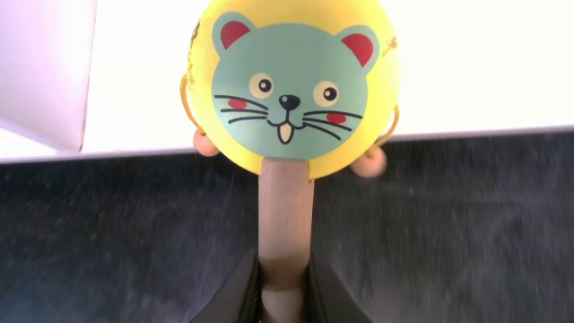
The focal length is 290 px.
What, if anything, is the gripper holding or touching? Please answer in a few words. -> The handle of a rattle drum
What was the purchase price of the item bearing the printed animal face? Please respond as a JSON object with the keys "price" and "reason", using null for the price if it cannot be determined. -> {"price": null, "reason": "The purchase price cannot be determined from the photo."}
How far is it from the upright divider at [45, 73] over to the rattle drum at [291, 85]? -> 14.2 centimetres.
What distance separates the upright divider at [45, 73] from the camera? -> 14.2 centimetres.
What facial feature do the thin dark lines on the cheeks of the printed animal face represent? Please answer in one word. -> Whiskers
